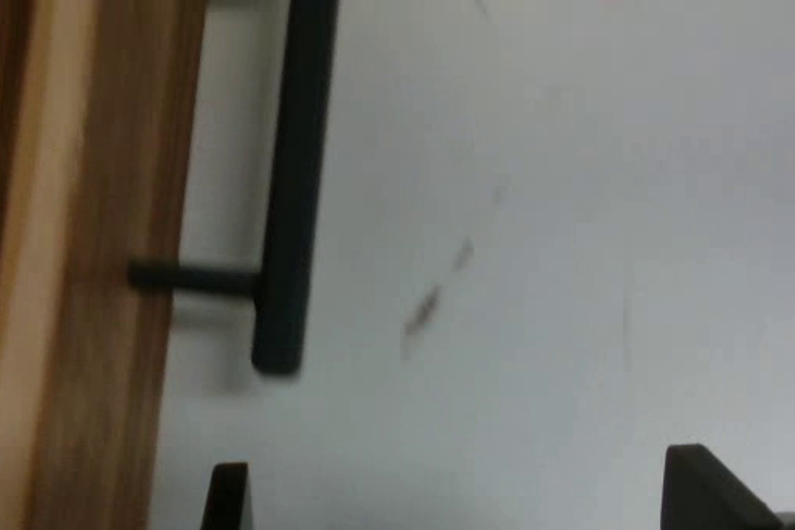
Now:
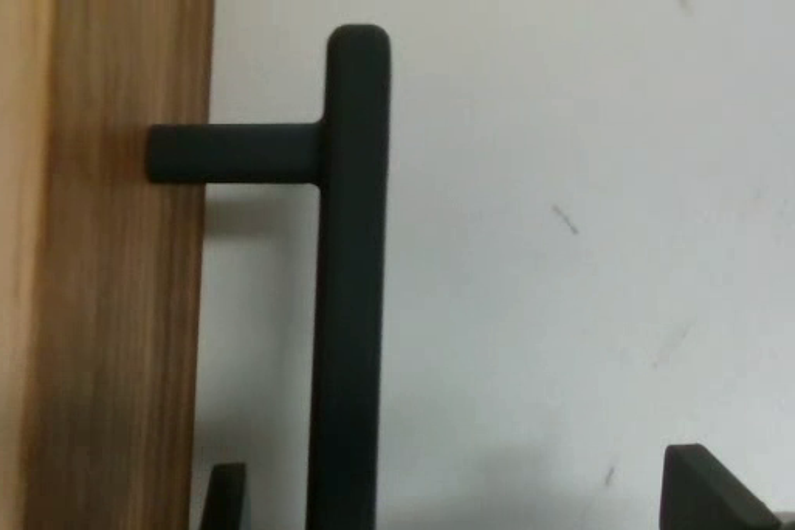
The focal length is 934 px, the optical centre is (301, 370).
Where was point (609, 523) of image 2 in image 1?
[491, 225]
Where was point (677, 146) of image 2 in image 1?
out of view
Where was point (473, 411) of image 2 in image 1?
[400, 144]
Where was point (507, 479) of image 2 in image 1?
[421, 193]
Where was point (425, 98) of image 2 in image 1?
out of view
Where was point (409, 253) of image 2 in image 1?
[363, 29]
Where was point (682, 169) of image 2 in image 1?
out of view
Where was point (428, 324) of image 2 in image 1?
[373, 81]
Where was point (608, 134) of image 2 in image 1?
out of view
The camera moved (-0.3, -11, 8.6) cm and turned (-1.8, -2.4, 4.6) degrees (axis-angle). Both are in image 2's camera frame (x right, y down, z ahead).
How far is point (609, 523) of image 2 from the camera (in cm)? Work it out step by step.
Same point in image 1: (491, 225)
Lens distortion: small
Without the rotation = (491, 225) rotated by (1.8, 2.4, -4.6) degrees = (520, 177)
Parallax in y = 177 - 523 = -346 px
Pixels from centre = 177 - 370 = -193 px
Depth = (focal length * move down - pixels from centre * move ahead) / parallax = (934 * (-11) - (-193) * 8.6) / (-346) = (-10274 - (-1659.8)) / (-346) = -8614.2 / (-346) = 24.9 cm
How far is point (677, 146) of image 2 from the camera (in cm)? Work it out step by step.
Same point in image 1: out of view, so can't triangulate
Depth by eye: about 25.9 cm
